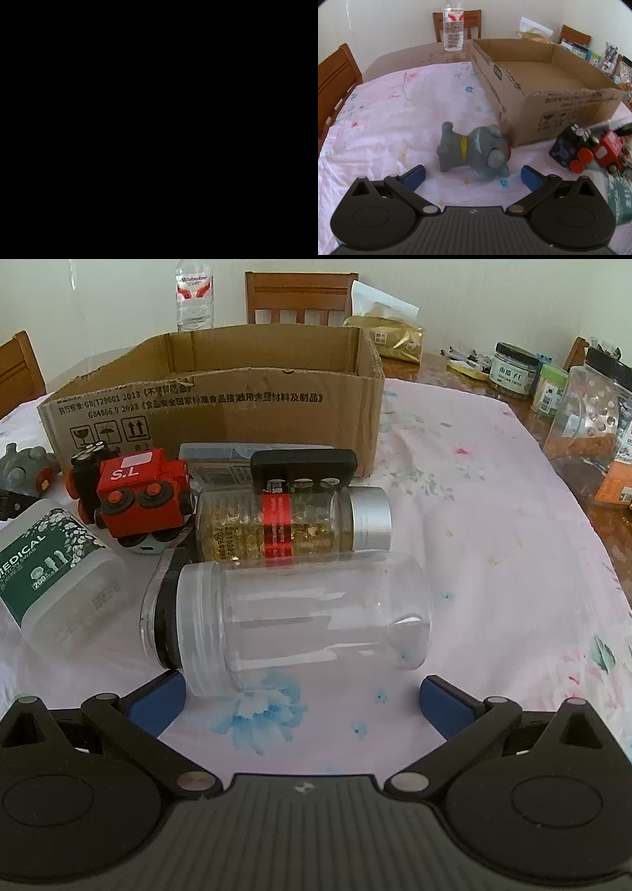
<question>Of the cardboard box at <563, 109> and the worktop at <412, 57>, which one is farther from the camera? Answer in a sentence.</question>
<answer>The farther one is the worktop.</answer>
<question>The surface at <428, 204> vs the surface at <382, 86>, which is nearer the lens? Answer in a sentence.</question>
<answer>The closer one is the surface at <428, 204>.</answer>
<question>Estimate depth: the surface at <443, 57>. Tell me briefly.</question>
<answer>About 14.9 inches from the camera.</answer>
